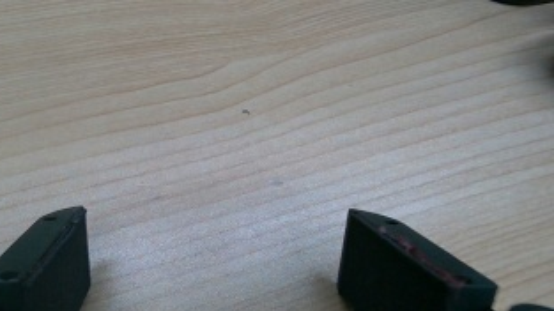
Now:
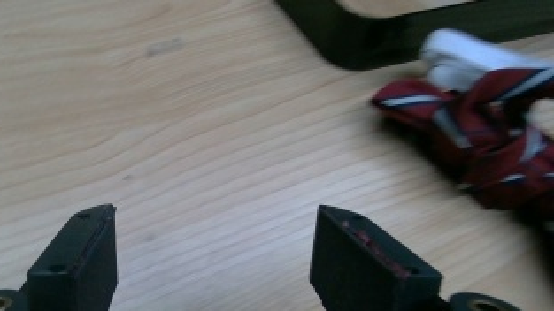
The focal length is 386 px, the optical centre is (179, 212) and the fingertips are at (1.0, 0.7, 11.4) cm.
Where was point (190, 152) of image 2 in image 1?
[318, 88]
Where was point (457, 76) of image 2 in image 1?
out of view
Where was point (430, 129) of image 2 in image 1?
out of view
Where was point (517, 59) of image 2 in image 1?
out of view
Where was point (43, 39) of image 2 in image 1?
out of view
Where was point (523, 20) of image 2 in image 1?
out of view
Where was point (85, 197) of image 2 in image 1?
[196, 130]
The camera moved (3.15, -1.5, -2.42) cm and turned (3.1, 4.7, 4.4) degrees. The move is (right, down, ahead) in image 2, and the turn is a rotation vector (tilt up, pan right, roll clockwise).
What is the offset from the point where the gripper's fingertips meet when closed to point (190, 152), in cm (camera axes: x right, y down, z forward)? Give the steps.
In image 1: (318, 88)
Lens distortion: small
Without the rotation = (318, 88) rotated by (-3.1, -4.7, -4.4) degrees = (273, 105)
Parallax in x = 273 - 190 = 83 px
Pixels from centre = 273 - 179 = 94 px
Depth = (focal length × move right - pixels from centre × move ahead) / parallax = (386 × 3.15 - 94 × (-2.42)) / 83 = (1215.9 - (-227.48)) / 83 = 1443.38 / 83 = 17.4 cm
Right of the camera = (x - centre x) × depth / focal length = (190 - 179) × 17.4 / 386 = 0.5 cm
Down from the camera = (y - centre y) × depth / focal length = (152 - 212) × 17.4 / 386 = -2.7 cm
Offset = (right, down, depth) - fingertips = (0.5, -2.7, 17.4) - (1.0, 0.7, 11.4) = (-0.5, -3.4, 6.0) cm
Would the fingertips close on that exact spot? no
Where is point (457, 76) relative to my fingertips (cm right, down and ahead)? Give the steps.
In image 1: out of view, so can't triangulate
Depth by eye ≈ 18.0 cm
Right of the camera ≈ 13.2 cm
Down from the camera ≈ -6.4 cm
Offset = (right, down, depth) - fingertips = (13.2, -6.4, 18.0) - (1.0, 0.7, 11.4) = (12.2, -7.1, 6.6) cm
Would the fingertips close on that exact spot? no
